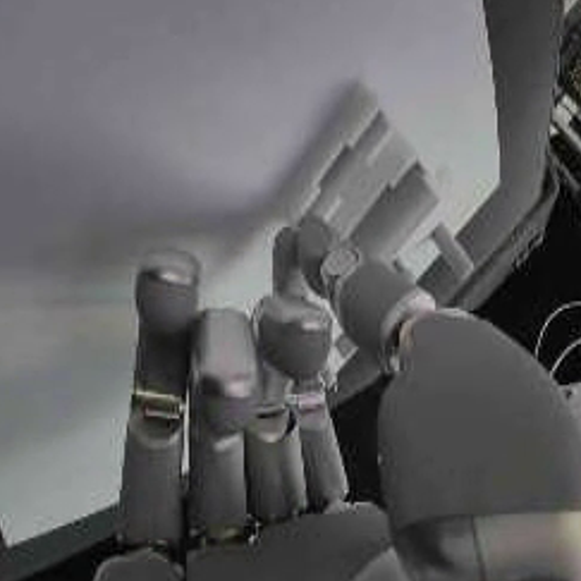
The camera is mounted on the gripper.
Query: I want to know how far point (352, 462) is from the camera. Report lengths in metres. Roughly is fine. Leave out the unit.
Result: 1.10
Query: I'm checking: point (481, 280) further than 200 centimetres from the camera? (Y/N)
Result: N
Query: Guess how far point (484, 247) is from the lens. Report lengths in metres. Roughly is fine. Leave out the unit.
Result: 0.52
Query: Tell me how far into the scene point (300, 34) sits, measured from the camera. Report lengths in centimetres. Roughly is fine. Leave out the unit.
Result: 9
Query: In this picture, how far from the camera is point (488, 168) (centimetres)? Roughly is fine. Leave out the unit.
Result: 25
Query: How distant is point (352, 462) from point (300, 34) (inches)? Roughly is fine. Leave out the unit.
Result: 47
